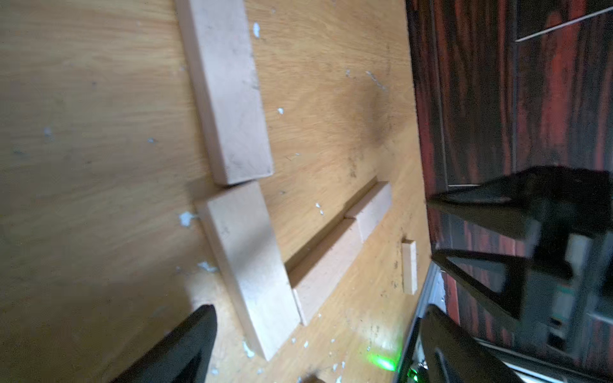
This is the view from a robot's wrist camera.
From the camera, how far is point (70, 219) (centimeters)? 7 cm or so.
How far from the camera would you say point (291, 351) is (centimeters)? I'd estimate 15 cm.
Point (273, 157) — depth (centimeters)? Approximately 14 cm.
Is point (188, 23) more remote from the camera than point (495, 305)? No
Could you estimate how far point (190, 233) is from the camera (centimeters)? That's 10 cm.
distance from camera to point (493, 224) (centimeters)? It's roughly 16 cm from the lens.
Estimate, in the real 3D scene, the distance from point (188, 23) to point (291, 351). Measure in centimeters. Approximately 18 cm.
